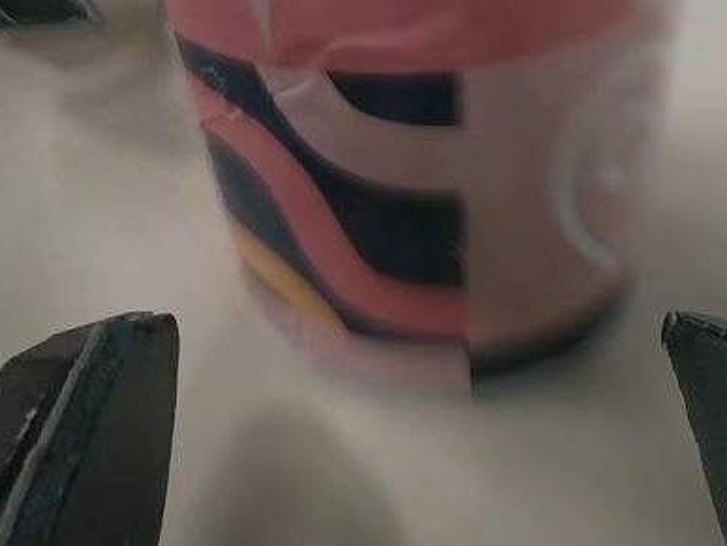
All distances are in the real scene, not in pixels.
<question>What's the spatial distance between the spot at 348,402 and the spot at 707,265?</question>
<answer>Somewhere around 63 millimetres.</answer>
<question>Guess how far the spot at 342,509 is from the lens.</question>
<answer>Maybe 100 millimetres.</answer>
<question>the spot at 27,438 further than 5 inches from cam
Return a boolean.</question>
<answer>false</answer>
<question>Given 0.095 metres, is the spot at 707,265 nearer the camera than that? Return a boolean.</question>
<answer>false</answer>
